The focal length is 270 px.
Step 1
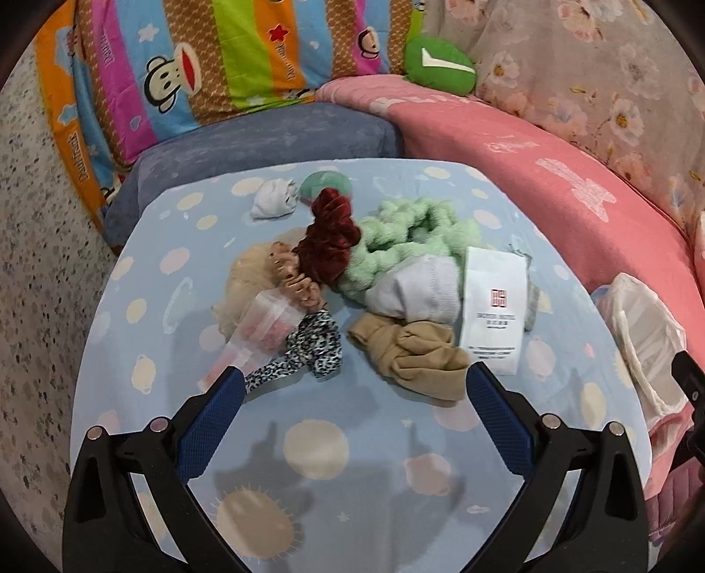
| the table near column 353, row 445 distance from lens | 178 millimetres |
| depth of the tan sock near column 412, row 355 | 193 millimetres |
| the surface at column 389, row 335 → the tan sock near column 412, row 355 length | 24 millimetres |
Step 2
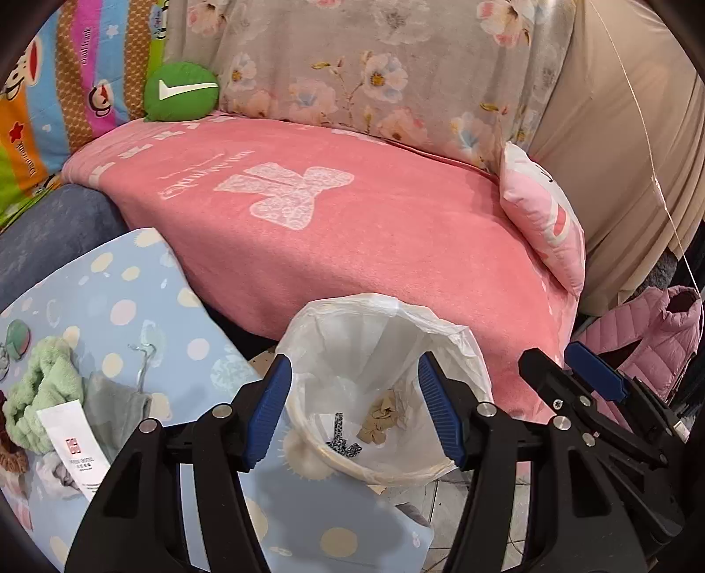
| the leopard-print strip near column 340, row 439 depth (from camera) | 426 millimetres |
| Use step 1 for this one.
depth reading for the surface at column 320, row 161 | 461 millimetres |
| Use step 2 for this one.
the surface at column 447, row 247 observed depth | 461 millimetres |
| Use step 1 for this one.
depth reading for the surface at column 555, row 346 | 231 millimetres |
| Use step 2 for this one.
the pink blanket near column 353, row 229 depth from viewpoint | 438 millimetres |
